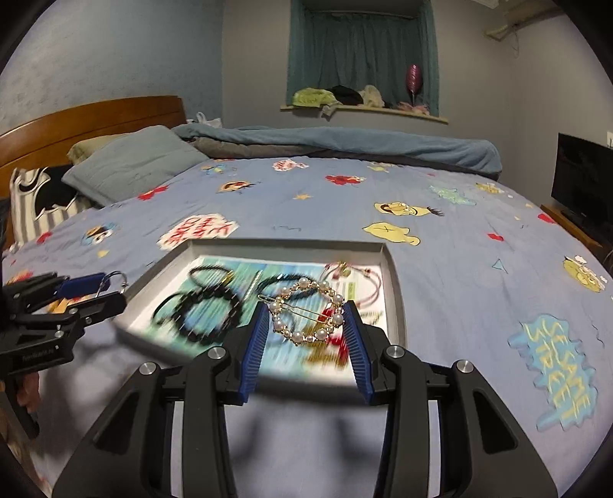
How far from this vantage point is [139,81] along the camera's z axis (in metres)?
1.002

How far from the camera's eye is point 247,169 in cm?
88.1

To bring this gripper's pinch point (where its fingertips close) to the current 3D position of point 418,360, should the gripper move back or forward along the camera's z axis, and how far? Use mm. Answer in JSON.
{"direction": "back", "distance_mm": 61}

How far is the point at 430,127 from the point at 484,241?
6.608 feet

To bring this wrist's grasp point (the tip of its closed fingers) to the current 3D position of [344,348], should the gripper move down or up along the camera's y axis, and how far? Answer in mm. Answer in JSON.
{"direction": "down", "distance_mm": 49}

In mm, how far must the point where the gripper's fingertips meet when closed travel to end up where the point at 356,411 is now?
87

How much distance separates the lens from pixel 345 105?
187.4 cm

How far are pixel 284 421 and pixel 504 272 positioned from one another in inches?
13.72

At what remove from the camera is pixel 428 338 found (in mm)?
190

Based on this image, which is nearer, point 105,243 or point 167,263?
point 167,263

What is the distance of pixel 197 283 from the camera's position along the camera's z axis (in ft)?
0.950

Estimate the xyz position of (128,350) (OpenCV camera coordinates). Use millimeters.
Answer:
(-186, 106, 184)

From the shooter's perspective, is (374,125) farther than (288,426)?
Yes

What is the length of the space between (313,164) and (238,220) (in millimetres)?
564

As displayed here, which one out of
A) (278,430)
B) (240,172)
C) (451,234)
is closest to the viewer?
(278,430)

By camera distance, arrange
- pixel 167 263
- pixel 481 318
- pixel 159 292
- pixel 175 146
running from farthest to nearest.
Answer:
1. pixel 175 146
2. pixel 167 263
3. pixel 159 292
4. pixel 481 318

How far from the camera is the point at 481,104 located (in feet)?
4.729

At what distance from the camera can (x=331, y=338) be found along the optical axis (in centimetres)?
20.4

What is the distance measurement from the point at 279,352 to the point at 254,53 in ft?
8.581

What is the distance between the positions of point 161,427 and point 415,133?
94.55 inches

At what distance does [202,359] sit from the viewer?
0.072 m

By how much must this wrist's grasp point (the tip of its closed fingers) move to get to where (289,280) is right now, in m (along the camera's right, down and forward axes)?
(-0.018, -0.001, 0.158)

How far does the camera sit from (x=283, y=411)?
0.142m

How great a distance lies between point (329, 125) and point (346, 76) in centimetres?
86.1

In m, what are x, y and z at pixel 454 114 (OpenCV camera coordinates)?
(1.423, -1.288, 1.609)

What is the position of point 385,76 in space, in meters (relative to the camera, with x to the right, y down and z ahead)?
(0.946, -2.013, 2.037)
